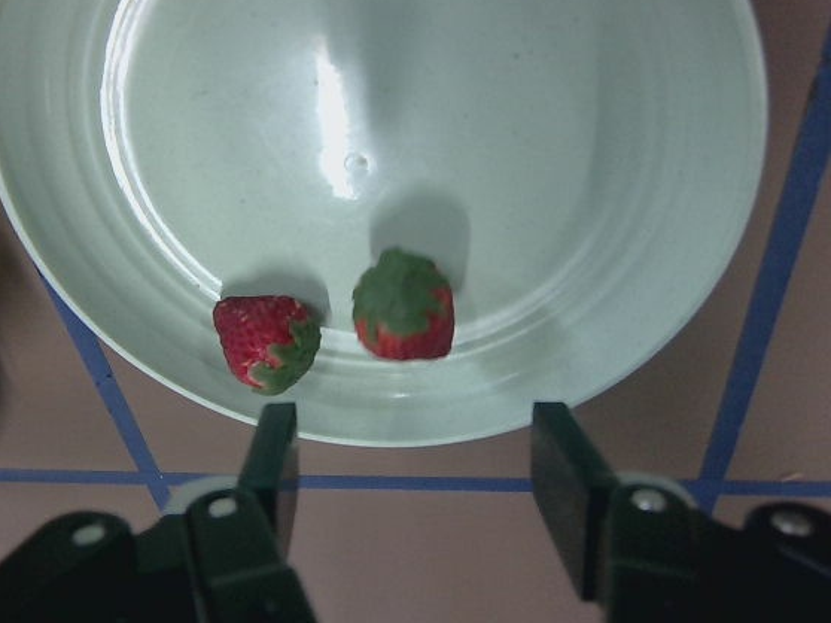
If the camera pans right, does the plate at (237,100) leave the frame later or earlier than whatever is at the centre right now?
earlier

If you were aiming the camera, would you swing it left or right to put the plate at (237,100) dead centre?
left

